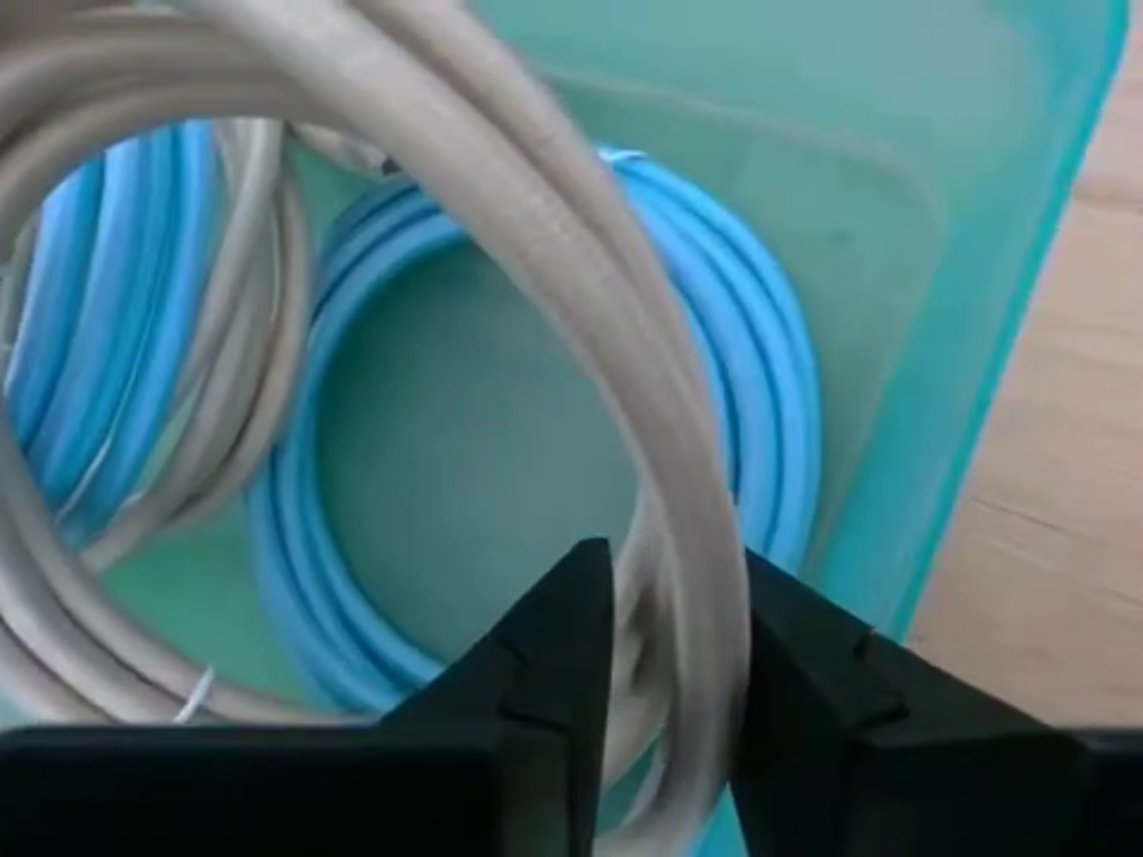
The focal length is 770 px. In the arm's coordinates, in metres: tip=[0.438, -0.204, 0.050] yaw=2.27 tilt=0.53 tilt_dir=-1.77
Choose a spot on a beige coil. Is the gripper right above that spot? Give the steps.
Beige coil: pixel (686, 572)
Spot straight below the gripper: (703, 540)
Error right in the picture ≈ 0.012 m, after correcting for the viewing angle (in raw pixels, the point is left of the landing spot)
Error up in the picture ≈ 0.003 m
Picture right, in the arm's axes = (cos(yaw), sin(yaw)) = (cos(2.27), sin(2.27)) = (-0.644, 0.765)
Picture up, in the arm's axes = (-sin(yaw), cos(yaw)) = (-0.765, -0.644)
Move = error right × picture right + error up × picture up = 0.012 × (-0.644, 0.765) + 0.003 × (-0.765, -0.644) = (-0.010, 0.007) m
Target = tip + move = (0.438, -0.204) + (-0.010, 0.007) = (0.428, -0.197) m
Distance to move = √((-0.010)² + 0.007²) = 0.012 m
Lined up (within 0.02 m)? 0.012 < 0.02, so yes
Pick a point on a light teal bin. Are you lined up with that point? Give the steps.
Light teal bin: pixel (1001, 239)
Spot straight below the gripper: (703, 540)
Error right in the picture ≈ 0.053 m
Error up in the picture ≈ 0.055 m
Picture right, in the arm's axes = (cos(yaw), sin(yaw)) = (cos(2.27), sin(2.27)) = (-0.644, 0.765)
Picture up, in the arm's axes = (-sin(yaw), cos(yaw)) = (-0.765, -0.644)
Move = error right × picture right + error up × picture up = 0.053 × (-0.644, 0.765) + 0.055 × (-0.765, -0.644) = (-0.076, 0.005) m
Target = tip + move = (0.438, -0.204) + (-0.076, 0.005) = (0.362, -0.199) m
Distance to move = √((-0.076)² + 0.005²) = 0.076 m
Lined up (within 0.02 m)? 0.076 ≥ 0.02, so no
